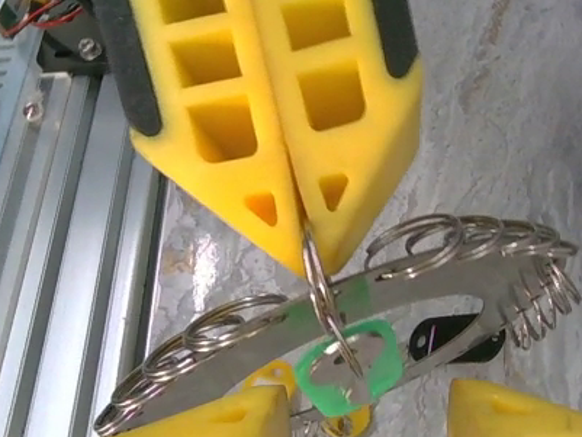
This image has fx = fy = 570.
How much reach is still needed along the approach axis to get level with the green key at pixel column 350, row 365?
Around 2.0 cm to go.
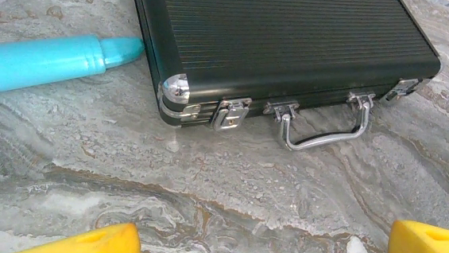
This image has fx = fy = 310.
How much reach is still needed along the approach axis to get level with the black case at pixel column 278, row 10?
Around 23.0 cm to go.
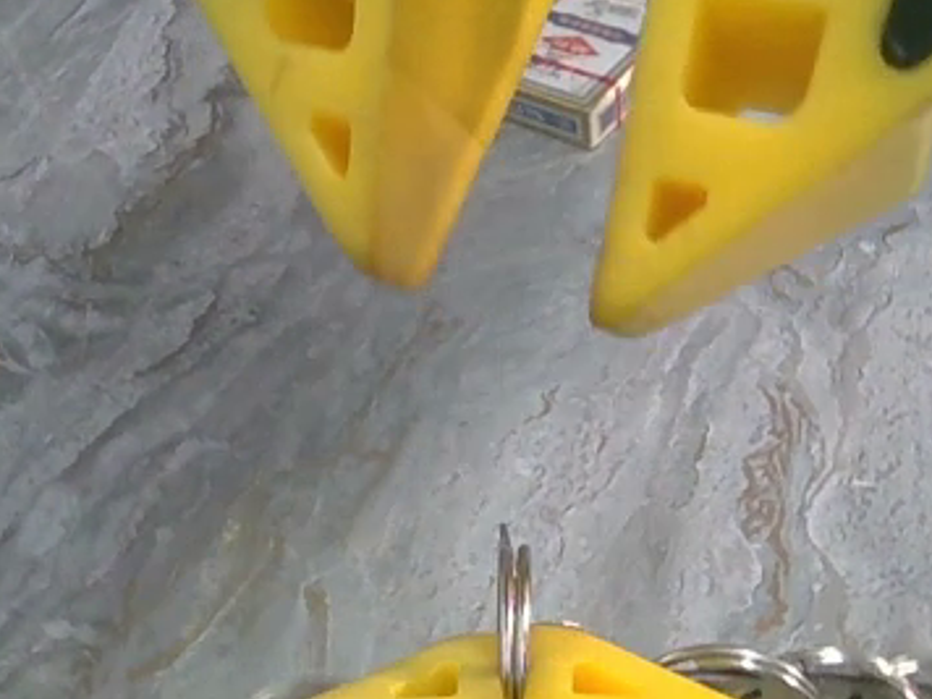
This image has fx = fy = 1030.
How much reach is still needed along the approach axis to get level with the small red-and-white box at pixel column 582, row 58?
Around 32.8 cm to go.
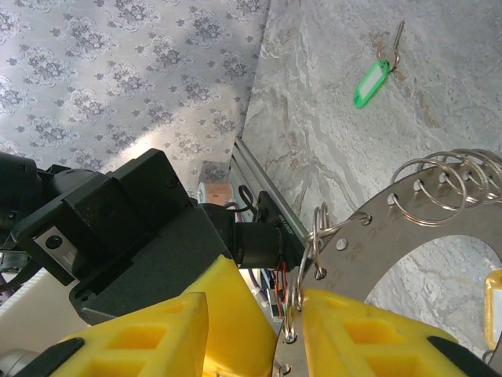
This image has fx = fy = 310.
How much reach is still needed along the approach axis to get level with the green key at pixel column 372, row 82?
Around 21.9 cm to go.
